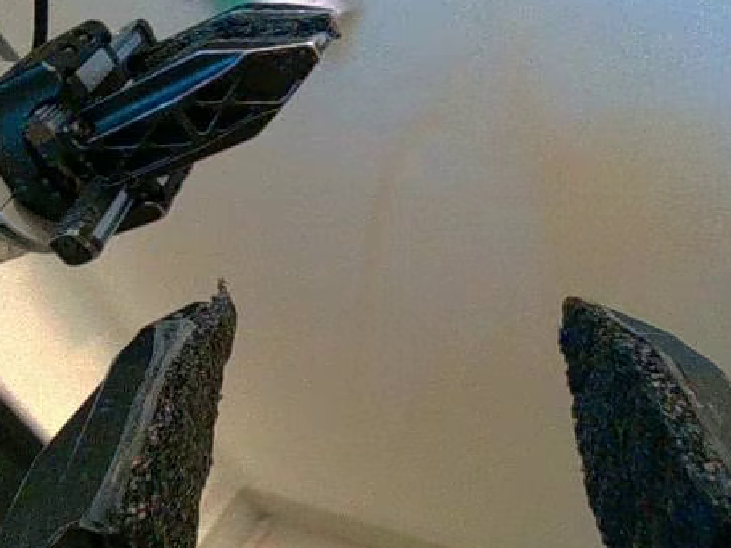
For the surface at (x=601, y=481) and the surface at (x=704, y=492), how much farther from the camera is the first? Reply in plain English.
2.5 cm more distance.
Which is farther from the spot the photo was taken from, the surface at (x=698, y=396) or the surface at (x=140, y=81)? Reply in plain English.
I'd go with the surface at (x=140, y=81).
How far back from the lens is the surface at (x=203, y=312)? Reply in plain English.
Depth: 9.9 cm.
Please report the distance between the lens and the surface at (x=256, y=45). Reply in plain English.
16.8 cm.
